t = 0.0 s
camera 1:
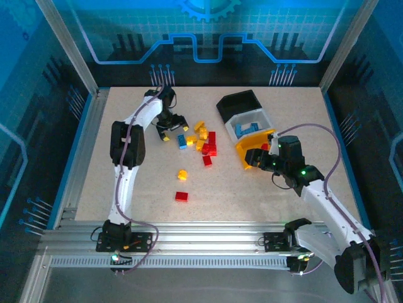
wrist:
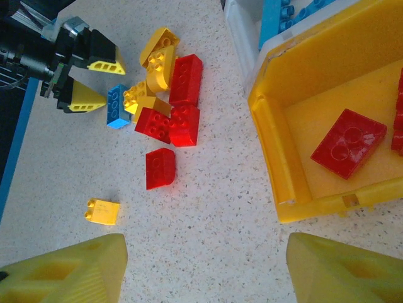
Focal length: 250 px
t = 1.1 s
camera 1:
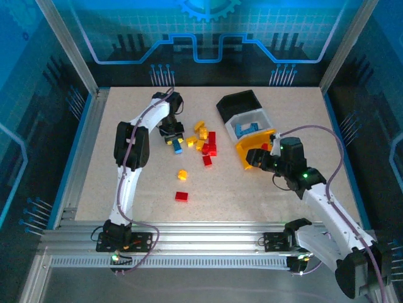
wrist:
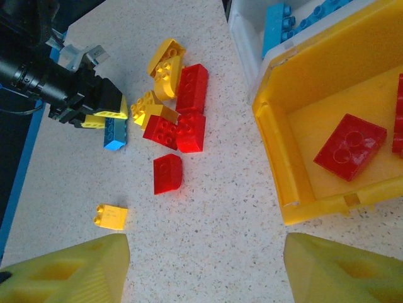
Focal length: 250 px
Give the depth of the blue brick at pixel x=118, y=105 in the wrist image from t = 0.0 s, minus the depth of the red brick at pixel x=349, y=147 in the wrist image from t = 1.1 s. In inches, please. 7.1 inches
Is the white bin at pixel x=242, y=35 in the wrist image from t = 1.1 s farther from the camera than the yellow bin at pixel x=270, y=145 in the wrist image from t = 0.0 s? yes
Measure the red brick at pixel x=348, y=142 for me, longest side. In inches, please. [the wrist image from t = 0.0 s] approx. 1.9 inches
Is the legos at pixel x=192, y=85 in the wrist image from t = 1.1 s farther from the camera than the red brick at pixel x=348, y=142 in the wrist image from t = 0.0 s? yes
